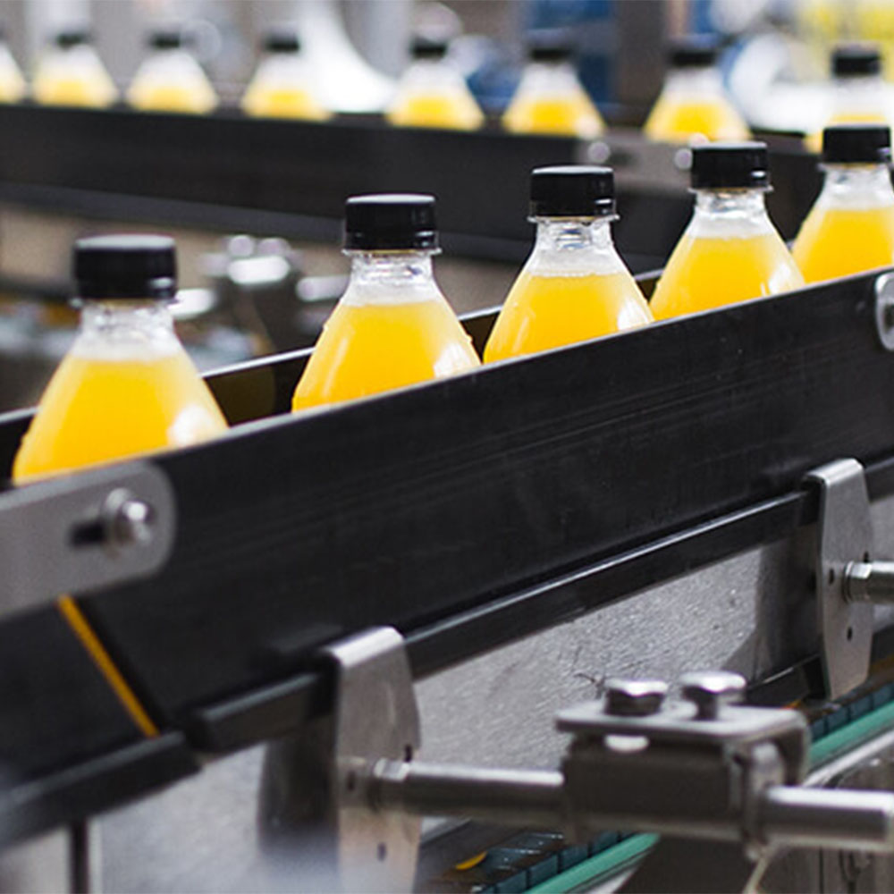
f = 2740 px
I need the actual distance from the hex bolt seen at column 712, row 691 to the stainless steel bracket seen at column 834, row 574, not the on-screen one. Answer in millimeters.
244 mm.
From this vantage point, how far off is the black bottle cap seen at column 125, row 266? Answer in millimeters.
764 mm.
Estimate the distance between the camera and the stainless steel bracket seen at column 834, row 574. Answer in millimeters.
961 mm.
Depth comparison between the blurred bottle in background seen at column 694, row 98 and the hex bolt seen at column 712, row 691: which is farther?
The blurred bottle in background.
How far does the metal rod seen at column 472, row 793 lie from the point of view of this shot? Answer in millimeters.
755 mm.
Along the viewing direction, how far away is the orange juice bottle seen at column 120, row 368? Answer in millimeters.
790 mm.
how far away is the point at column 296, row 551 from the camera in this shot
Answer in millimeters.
761 mm.
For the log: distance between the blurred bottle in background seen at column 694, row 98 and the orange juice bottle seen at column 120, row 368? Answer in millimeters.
1056 mm.
